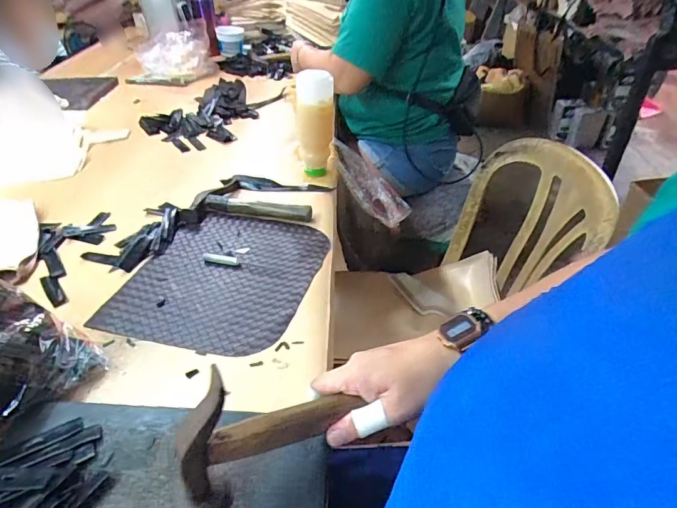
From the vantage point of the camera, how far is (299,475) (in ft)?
1.177

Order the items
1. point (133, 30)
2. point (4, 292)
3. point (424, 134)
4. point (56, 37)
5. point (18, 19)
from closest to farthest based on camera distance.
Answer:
point (4, 292) < point (424, 134) < point (18, 19) < point (56, 37) < point (133, 30)

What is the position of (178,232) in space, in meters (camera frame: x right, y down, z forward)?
(-0.244, -0.032, 0.671)

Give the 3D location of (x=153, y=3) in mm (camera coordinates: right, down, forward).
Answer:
(-523, -709, 1248)

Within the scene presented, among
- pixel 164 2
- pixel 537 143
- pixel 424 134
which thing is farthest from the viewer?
pixel 164 2

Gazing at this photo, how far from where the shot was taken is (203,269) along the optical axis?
61.0cm

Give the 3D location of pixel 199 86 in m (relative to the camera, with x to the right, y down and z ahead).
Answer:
(-0.392, -0.469, 1.239)

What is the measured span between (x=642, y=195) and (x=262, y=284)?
1.395 m

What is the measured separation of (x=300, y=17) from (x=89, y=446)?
145.0 centimetres

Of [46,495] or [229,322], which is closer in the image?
[46,495]

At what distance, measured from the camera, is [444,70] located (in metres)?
0.990

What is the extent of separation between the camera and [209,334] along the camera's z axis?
0.520 meters

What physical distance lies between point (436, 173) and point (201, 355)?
780 mm

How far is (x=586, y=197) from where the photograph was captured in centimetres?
77.2

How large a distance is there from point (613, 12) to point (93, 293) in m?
2.445

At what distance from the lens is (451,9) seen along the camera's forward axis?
973 millimetres

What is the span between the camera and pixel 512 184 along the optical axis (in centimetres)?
159.6

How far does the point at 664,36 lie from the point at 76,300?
2212 millimetres

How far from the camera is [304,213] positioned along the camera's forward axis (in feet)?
2.271

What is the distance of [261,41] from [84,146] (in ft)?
2.618

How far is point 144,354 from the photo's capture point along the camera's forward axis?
50.0 cm

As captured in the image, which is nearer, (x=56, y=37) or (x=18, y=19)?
(x=18, y=19)

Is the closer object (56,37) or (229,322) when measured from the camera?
(229,322)
